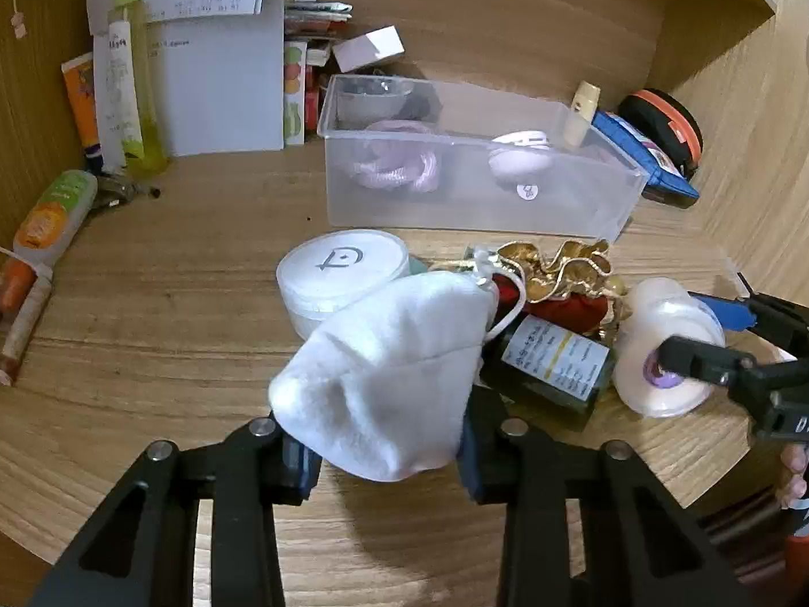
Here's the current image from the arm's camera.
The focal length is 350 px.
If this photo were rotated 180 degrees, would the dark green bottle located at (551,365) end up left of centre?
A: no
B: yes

B

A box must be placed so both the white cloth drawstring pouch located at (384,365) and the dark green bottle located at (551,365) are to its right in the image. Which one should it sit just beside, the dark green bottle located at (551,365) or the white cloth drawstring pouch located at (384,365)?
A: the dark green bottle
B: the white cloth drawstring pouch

B

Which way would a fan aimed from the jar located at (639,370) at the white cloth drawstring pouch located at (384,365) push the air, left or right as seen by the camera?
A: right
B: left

B

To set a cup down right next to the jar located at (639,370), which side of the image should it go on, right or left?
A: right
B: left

A

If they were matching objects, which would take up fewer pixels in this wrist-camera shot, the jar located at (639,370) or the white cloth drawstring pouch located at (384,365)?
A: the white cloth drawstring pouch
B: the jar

B

